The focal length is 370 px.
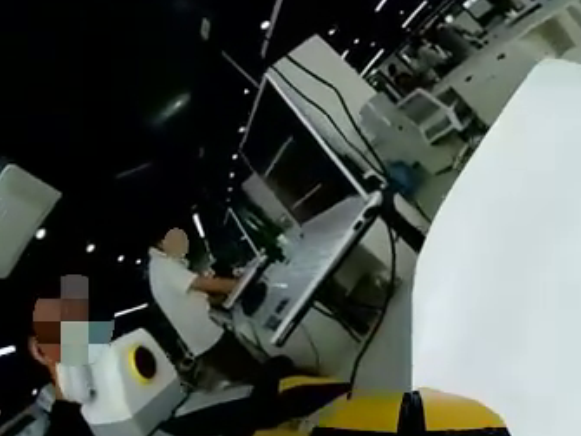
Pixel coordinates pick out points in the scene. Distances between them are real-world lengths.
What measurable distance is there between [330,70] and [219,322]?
3585mm

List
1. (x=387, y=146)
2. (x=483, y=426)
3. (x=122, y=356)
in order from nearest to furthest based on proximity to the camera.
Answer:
1. (x=483, y=426)
2. (x=122, y=356)
3. (x=387, y=146)

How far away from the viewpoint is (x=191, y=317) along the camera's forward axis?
220.7cm

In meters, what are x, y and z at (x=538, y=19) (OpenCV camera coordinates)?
(1.648, -1.496, 1.914)

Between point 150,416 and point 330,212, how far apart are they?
472 millimetres

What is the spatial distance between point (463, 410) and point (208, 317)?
226.8 centimetres

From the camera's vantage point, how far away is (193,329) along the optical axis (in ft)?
7.260

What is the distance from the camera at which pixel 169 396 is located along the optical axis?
23.6 centimetres

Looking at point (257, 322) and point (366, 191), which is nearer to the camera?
point (366, 191)

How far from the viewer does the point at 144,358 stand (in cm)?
23.1

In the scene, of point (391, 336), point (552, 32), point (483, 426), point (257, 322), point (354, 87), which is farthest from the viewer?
point (354, 87)

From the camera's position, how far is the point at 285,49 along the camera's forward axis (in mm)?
4830

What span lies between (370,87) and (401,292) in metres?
4.383

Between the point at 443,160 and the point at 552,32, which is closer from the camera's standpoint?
the point at 552,32

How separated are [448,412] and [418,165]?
382.8 cm

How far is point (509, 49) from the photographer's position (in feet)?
6.602

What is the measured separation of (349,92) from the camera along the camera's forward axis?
447.2 cm

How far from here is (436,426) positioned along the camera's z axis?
83 millimetres

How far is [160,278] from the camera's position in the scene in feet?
7.226

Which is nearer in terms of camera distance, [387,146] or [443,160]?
[443,160]

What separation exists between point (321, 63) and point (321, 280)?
4.622 m

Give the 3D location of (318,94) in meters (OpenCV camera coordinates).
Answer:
(0.292, -1.562, 4.502)

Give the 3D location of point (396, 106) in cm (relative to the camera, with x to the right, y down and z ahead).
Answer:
(99.5, -110.7, 339.1)
